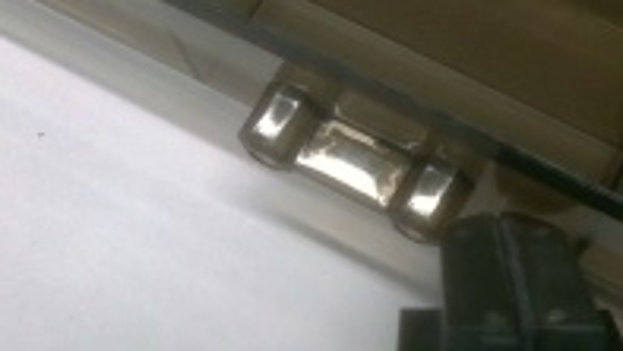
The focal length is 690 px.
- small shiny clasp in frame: True.
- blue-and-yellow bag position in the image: No blue-and-yellow bag visible.
